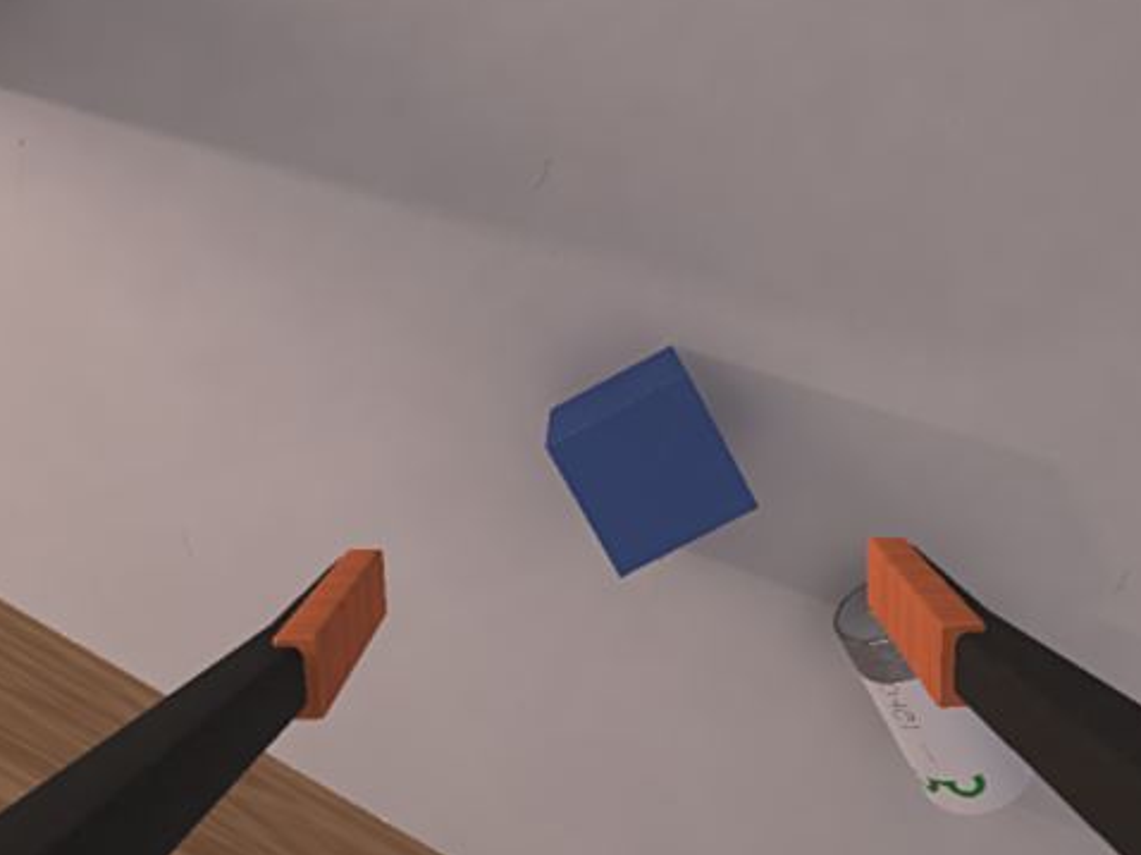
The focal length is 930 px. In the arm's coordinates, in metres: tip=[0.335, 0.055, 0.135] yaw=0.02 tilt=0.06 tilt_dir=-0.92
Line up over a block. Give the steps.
Block: at (645, 462)
Spot straight below the gripper: (611, 456)
Gap right in the image ~ 0.009 m
Gap up in the image ~ -0.002 m
Image right, in the arm's axes = (cos(yaw), sin(yaw)) = (cos(0.02), sin(0.02)) = (1.000, 0.020)
Image up, in the arm's axes = (-sin(yaw), cos(yaw)) = (-0.020, 1.000)
Move = gap right * image right + gap up * image up = 0.009 * (1.000, 0.020) + (-0.002) * (-0.020, 1.000) = (0.009, -0.002) m
New position = tip + move = (0.335, 0.055) + (0.009, -0.002) = (0.344, 0.053) m
Length of the move = sqrt(0.009**2 + (-0.002)**2) = 0.009 m
Lined up before moving (within 0.02 m)? 0.009 < 0.02, so yes
